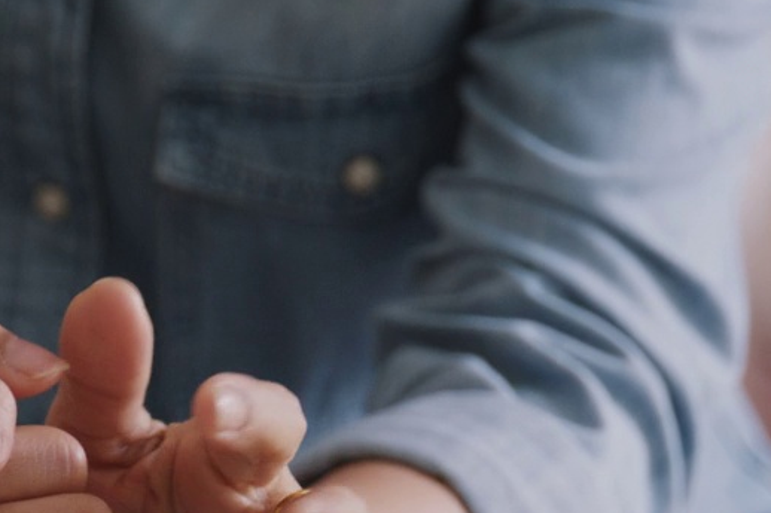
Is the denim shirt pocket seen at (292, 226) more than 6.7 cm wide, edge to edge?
Yes
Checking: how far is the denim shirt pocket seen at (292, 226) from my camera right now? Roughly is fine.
Maybe 81 cm.
